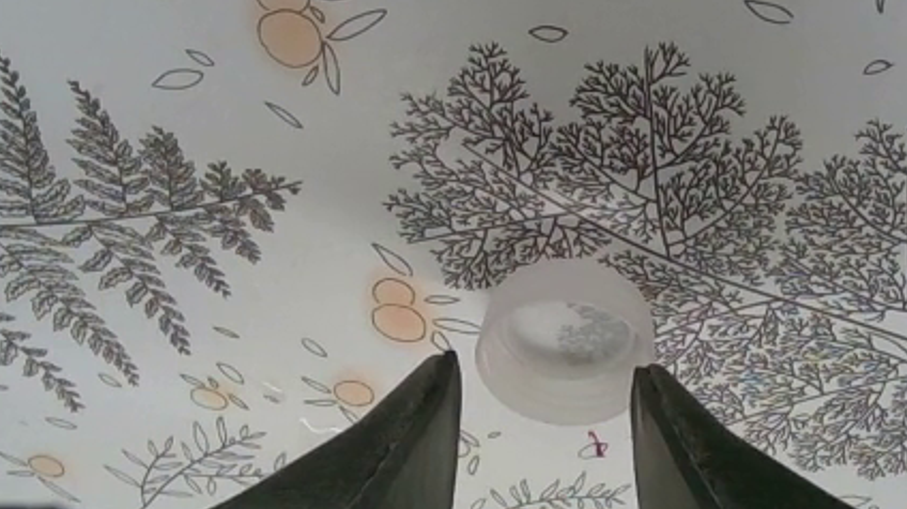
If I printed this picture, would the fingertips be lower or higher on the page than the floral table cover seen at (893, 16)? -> lower
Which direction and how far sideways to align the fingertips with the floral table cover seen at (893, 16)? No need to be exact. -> right 0.05 meters
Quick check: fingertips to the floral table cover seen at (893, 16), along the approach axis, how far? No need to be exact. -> 0.03 meters
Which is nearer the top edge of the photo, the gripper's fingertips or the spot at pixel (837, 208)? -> the spot at pixel (837, 208)
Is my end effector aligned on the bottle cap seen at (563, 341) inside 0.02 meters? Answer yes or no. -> yes
